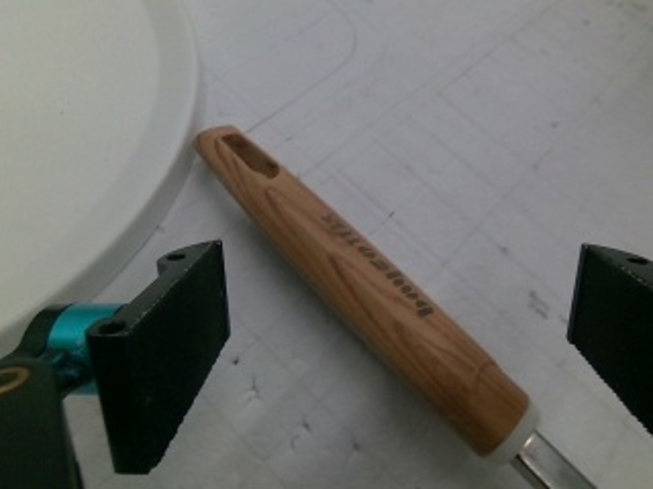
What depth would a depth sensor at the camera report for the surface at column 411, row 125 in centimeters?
The depth is 16.8 cm.
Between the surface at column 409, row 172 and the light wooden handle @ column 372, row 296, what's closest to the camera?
The light wooden handle @ column 372, row 296, it seems.
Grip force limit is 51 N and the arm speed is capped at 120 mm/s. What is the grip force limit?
51 N.
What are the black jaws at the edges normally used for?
They are normally used for gripping and holding objects.
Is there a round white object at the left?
Yes, part of a round white object is visible at the left.
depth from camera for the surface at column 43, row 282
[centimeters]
The camera is 11.4 cm from the surface at column 43, row 282.
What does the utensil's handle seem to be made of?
Wood, or a wood-look material.
